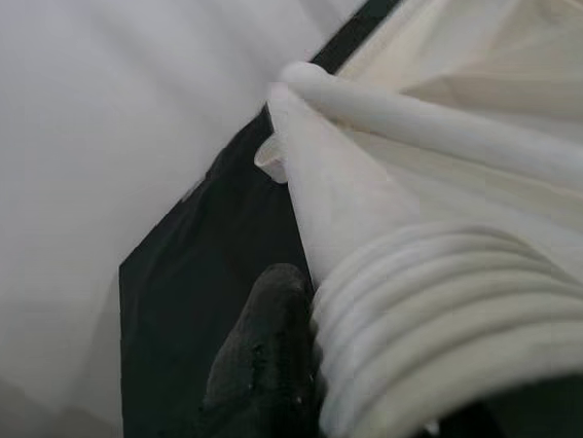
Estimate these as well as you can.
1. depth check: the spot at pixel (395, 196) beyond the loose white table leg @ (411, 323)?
yes
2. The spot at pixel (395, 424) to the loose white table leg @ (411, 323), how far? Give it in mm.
It comes to 17 mm.
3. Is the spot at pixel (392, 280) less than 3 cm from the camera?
no
